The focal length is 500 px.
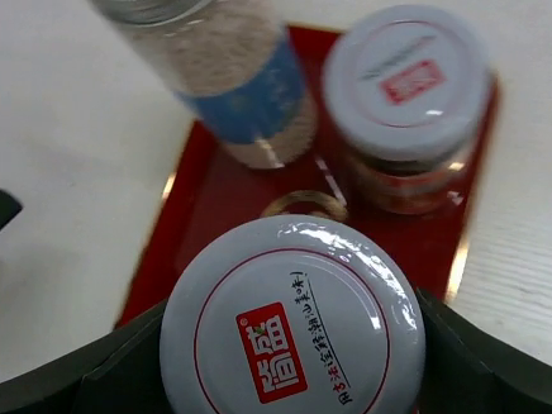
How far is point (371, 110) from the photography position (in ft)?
0.61

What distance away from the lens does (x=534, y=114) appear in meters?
0.27

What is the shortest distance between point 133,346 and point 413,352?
6.0 centimetres

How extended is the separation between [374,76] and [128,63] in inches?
8.50

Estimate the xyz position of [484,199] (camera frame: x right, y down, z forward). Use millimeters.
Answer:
(112, -4, 260)

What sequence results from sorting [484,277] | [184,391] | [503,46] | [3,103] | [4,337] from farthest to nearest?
1. [3,103]
2. [4,337]
3. [503,46]
4. [484,277]
5. [184,391]

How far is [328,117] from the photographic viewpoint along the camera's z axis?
0.30 metres

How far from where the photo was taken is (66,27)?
37.5 cm

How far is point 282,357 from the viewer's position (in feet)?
0.36

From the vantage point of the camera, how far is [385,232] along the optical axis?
0.877ft

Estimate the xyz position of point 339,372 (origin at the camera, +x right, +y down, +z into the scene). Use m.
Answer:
(0.014, 0.037, 0.107)

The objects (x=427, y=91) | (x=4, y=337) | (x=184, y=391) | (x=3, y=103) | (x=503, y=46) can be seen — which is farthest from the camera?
(x=3, y=103)

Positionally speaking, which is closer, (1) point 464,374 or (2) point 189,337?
(1) point 464,374

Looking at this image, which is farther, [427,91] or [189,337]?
[427,91]

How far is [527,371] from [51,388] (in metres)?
0.08

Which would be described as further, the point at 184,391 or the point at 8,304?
the point at 8,304

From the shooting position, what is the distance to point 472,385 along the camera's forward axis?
0.08 metres

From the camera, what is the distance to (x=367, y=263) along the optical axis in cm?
11.4

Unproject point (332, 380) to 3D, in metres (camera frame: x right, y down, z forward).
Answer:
(0.012, 0.038, 0.107)

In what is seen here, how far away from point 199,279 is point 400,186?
0.420ft

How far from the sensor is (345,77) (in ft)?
0.63

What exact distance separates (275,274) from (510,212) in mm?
188

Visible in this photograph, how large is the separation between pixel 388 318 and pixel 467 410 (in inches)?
1.18
